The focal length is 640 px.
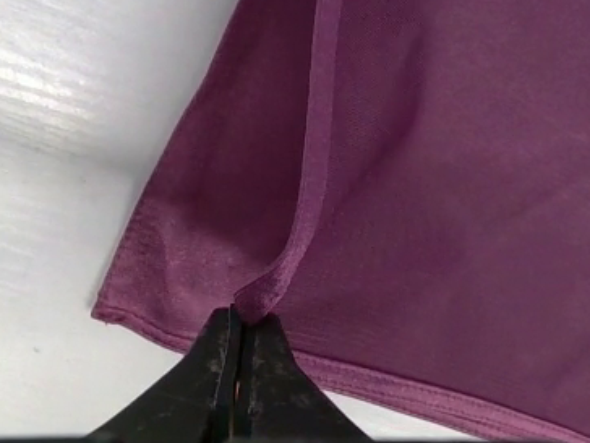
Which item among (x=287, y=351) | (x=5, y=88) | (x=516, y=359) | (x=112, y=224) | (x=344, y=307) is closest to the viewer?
(x=287, y=351)

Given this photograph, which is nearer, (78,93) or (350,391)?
(78,93)

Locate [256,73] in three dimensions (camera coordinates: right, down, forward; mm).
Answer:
(-10, -39, 168)

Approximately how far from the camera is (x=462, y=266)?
0.20m

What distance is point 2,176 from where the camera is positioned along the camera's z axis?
16.9 cm

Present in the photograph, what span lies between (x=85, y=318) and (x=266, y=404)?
0.12 m

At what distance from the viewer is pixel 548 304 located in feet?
0.71

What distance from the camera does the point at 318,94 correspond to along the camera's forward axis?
0.560 ft

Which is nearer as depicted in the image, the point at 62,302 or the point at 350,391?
the point at 62,302

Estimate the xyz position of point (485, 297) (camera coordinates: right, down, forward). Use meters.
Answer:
(0.063, 0.025, 0.212)

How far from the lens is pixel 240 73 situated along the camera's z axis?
168 millimetres

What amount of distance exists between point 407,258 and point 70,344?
0.11 m

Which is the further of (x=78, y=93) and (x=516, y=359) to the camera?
(x=516, y=359)

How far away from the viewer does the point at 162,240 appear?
0.18 metres

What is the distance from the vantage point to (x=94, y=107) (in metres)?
0.17

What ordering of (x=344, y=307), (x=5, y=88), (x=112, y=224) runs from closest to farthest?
(x=5, y=88) < (x=112, y=224) < (x=344, y=307)

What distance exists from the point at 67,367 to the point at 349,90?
12.3 centimetres

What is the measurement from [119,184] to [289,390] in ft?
0.33

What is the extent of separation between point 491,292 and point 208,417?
5.86 inches

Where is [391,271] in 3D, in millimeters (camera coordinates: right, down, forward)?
(30, 16, 200)

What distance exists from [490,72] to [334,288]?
3.04 inches

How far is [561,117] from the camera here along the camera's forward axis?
0.19 meters

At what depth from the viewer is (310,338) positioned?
209 millimetres
